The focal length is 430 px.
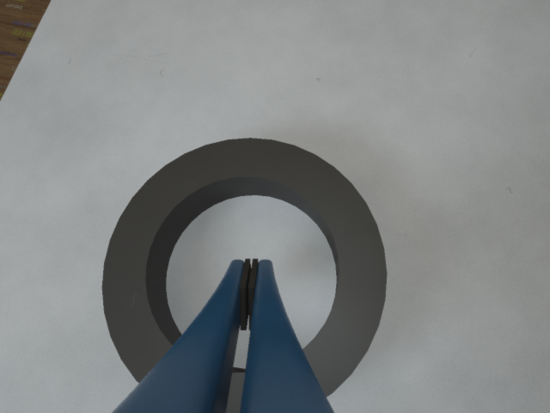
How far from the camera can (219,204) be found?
7.88 inches

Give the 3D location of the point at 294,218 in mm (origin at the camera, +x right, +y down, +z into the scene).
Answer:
(9, 5, 195)

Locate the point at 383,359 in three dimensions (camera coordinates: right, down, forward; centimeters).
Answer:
(4.4, 6.2, 17.4)

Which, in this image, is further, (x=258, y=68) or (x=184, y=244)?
(x=258, y=68)

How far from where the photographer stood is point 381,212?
192mm

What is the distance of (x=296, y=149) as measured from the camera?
0.586 feet

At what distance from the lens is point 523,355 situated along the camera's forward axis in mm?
169

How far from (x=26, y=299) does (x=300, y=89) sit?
163 millimetres

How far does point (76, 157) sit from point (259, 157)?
0.100 meters

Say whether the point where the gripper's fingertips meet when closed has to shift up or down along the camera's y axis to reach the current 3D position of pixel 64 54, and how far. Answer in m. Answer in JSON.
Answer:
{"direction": "up", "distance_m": 0.112}

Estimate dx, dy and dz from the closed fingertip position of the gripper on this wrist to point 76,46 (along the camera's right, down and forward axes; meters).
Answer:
(-0.100, -0.117, 0.064)

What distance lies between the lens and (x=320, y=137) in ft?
0.674

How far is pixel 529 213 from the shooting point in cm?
18.5

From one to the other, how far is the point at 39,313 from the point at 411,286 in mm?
165

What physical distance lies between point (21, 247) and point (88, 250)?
1.33 inches

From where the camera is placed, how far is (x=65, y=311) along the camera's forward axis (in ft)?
0.630

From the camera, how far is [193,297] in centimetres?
18.8

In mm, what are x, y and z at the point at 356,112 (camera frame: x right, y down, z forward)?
(39, -46, 208)

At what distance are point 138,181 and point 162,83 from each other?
5.5 cm

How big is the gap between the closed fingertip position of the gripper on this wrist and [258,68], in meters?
0.111

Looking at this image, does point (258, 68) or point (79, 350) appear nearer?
point (79, 350)

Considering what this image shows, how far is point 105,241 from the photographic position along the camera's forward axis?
7.88 inches

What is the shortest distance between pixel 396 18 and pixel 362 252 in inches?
5.20
